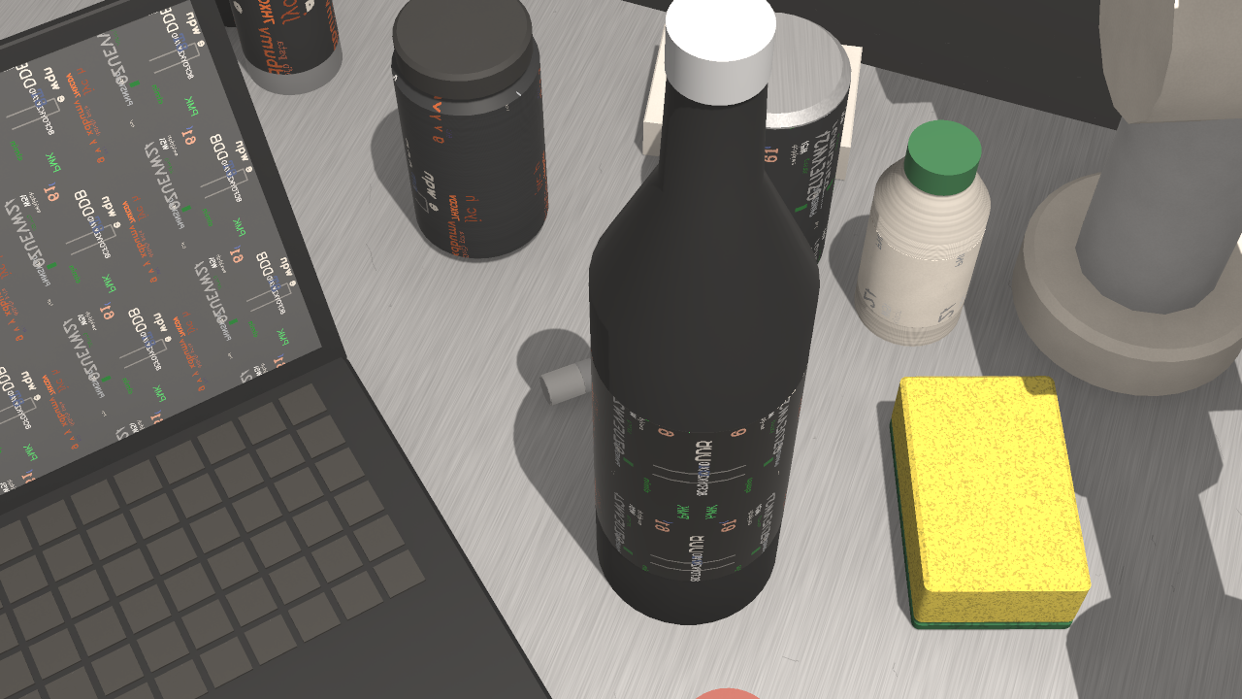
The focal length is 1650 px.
### If I'm looking through this camera, how far away is the jar @ 472,122? (in inches)
27.4 inches

### How far is the jar @ 472,122 located from the sponge @ 987,504? (in inches)
10.4 inches

### distance camera the bottle @ 700,336
(in inches)
20.2 inches

### Determine whether the spot at 383,49 or the sponge @ 987,504 is closer to the camera.
The sponge @ 987,504

### please estimate depth for the spot at 363,478
(in inches)
27.5 inches

### Is the spot at 63,388 nearer to the camera than the spot at 854,130, or the other way round?
The spot at 63,388

### Check if the spot at 645,477 is closer to camera than the spot at 300,558. Write 1 for yes and 0 for no.
1

